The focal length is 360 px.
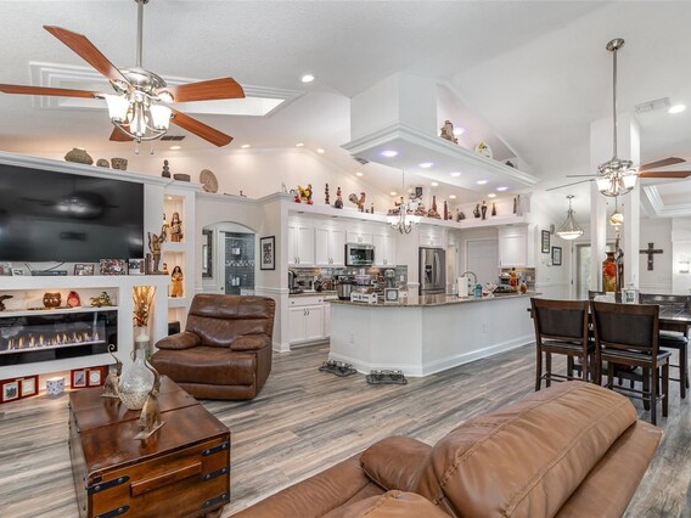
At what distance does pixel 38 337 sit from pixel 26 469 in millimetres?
2006

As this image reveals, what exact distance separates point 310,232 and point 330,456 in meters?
4.50

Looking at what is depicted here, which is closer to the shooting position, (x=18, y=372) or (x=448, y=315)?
(x=18, y=372)

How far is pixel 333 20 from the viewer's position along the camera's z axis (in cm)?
271

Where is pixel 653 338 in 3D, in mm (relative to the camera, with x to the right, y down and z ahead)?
(2537, 657, 3091)

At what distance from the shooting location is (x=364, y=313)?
15.5ft

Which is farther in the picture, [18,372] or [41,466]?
[18,372]

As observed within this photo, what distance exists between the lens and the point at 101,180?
436 centimetres

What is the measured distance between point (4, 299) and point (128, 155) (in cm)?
253

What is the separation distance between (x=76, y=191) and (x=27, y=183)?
438 mm

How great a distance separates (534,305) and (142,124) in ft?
12.6

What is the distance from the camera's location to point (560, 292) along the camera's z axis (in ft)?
30.4

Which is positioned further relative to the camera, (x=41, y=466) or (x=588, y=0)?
(x=588, y=0)

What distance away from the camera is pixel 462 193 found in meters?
8.65

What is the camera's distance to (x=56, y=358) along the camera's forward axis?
389cm

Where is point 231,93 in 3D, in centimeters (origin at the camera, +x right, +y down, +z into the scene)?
(-70, -102, 223)

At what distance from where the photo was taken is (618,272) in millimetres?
4182

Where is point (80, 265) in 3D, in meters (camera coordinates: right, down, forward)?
(-3.17, 0.08, 4.25)

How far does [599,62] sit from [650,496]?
13.2 feet

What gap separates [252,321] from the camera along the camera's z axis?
4134 mm

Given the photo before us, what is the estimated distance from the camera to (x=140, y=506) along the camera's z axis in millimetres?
1655

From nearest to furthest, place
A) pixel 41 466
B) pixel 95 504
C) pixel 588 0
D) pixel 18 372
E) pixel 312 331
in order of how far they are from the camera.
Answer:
1. pixel 95 504
2. pixel 41 466
3. pixel 588 0
4. pixel 18 372
5. pixel 312 331

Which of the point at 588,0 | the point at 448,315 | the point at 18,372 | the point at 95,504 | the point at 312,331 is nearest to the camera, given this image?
the point at 95,504
